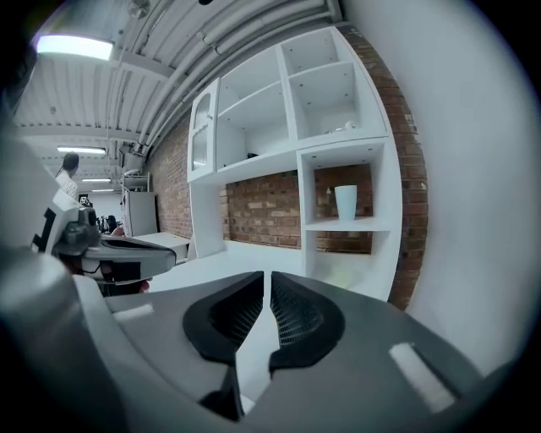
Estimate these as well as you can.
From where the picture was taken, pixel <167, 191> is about 175.2 centimetres away.
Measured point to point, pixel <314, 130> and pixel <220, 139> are 50.2 centimetres apart.
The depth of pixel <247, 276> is 9.8 centimetres.
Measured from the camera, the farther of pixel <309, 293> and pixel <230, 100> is pixel <230, 100>.
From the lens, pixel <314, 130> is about 57.8 centimetres away.
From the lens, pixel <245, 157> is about 80.2 centimetres away.
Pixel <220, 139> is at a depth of 62.0 centimetres.
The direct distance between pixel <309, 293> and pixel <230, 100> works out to 103.1 centimetres.
